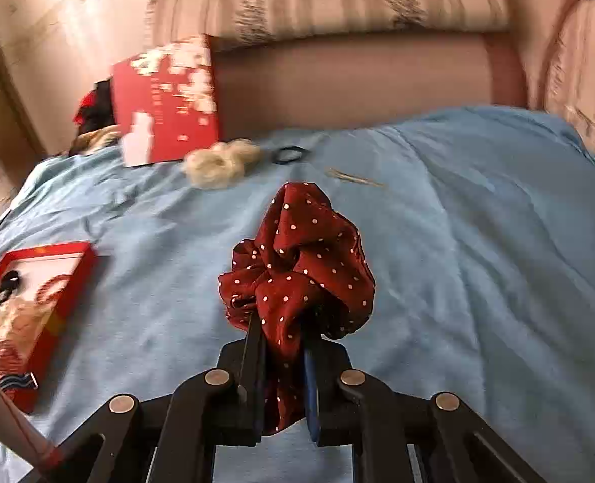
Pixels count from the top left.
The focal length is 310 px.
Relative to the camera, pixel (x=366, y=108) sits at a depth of 544 mm.
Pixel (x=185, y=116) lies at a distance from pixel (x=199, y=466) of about 572 mm.
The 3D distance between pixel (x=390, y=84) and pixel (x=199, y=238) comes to 439 mm.
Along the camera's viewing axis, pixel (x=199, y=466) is 48 mm out.
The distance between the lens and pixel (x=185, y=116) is 512 mm.
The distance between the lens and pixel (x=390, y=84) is 511 mm.
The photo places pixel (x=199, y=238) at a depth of 374 mm.
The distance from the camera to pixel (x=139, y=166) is 580 mm.
